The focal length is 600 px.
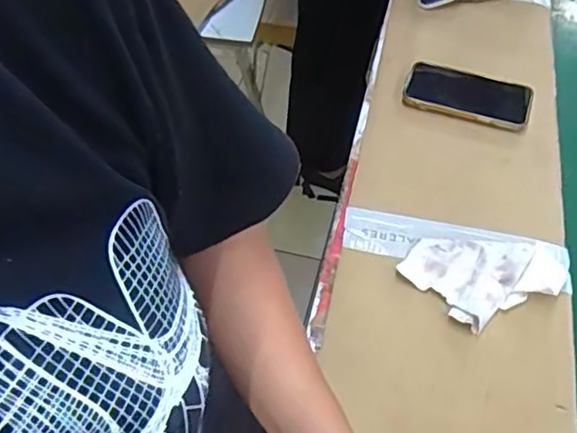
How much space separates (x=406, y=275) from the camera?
63.9 cm

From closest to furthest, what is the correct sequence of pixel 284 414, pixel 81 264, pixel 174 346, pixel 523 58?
pixel 81 264, pixel 174 346, pixel 284 414, pixel 523 58

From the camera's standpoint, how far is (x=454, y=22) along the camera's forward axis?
906mm

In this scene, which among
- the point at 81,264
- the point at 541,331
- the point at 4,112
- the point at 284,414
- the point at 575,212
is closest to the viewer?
the point at 4,112

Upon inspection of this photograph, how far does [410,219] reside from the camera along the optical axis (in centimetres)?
68.7

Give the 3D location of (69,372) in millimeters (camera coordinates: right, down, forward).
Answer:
(-84, 60, 236)

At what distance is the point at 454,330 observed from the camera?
60.4 centimetres

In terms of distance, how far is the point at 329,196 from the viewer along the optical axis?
161.2 cm

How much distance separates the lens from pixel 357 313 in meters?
0.620

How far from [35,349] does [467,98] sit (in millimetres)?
679

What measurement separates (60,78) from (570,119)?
814 mm

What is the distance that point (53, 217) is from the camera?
0.225 meters

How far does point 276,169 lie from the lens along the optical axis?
0.393 metres

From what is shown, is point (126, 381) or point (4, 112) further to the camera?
point (126, 381)

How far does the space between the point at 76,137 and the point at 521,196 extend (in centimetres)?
61.1

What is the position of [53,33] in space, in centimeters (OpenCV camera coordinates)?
(-8.4, -6.5, 21.8)

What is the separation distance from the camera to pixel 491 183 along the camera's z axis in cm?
74.4

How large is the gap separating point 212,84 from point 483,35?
26.69 inches

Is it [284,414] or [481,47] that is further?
[481,47]

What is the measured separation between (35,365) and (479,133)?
0.652 metres

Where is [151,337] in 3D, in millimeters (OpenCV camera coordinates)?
(-59, 52, 261)

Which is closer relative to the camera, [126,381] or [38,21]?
[38,21]

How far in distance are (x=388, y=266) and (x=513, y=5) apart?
0.514 meters
